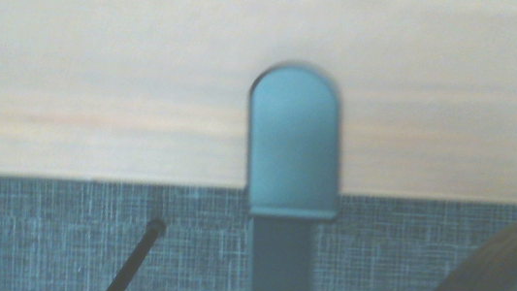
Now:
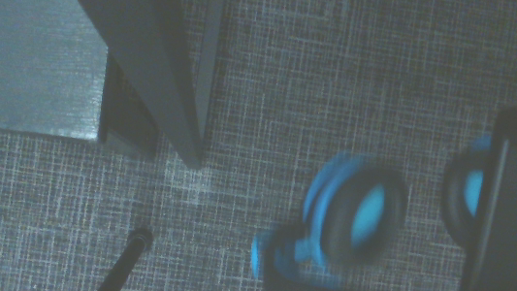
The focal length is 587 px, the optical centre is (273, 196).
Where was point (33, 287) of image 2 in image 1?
[78, 270]
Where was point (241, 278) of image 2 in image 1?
[238, 253]
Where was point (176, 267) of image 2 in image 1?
[186, 247]
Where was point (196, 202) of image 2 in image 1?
[196, 195]
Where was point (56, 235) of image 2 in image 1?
[91, 229]
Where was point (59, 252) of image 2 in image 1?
[95, 242]
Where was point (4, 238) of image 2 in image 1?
[52, 234]
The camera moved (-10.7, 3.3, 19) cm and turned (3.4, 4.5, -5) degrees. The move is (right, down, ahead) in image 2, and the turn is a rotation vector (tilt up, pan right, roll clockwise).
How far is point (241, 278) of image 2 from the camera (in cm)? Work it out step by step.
In image 1: (238, 253)
Lens distortion: small
Without the rotation = (238, 253) rotated by (-3.4, -4.5, 5) degrees = (185, 284)
Shift in x = 185 - 241 = -56 px
Pixels from centre = 185 - 273 = -88 px
Depth = (focal length × move right - pixels from centre × move ahead) / shift = (587 × (-10.7) - (-88) × 19) / (-56) = (-6280.9 - (-1672)) / (-56) = -4608.9 / (-56) = 82.3 cm
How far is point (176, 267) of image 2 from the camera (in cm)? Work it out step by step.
In image 1: (186, 247)
Lens distortion: small
Without the rotation = (186, 247) rotated by (-3.4, -4.5, 5) degrees = (132, 273)
Shift in x = 132 - 176 = -44 px
Pixels from centre = 132 - 273 = -141 px
Depth = (focal length × move right - pixels from centre × move ahead) / shift = (587 × (-10.7) - (-141) × 19) / (-44) = (-6280.9 - (-2679)) / (-44) = -3601.9 / (-44) = 81.9 cm
